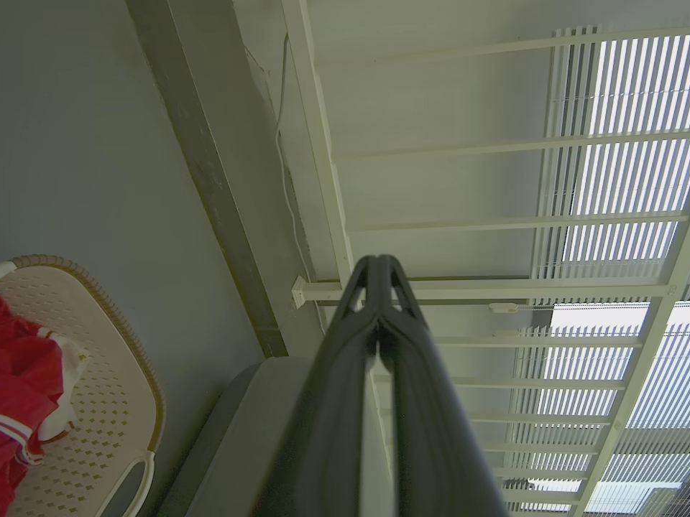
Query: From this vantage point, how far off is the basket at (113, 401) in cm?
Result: Close to 44.6 centimetres.
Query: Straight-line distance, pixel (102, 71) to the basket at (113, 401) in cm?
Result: The distance is about 47.8 centimetres.
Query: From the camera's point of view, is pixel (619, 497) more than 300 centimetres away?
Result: No
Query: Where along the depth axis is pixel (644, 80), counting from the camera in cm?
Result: Close to 67.4 centimetres.
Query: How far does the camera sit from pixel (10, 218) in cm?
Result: 41.0 centimetres, roughly.
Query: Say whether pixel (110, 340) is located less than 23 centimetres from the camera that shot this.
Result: No
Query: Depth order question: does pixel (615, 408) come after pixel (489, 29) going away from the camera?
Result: Yes
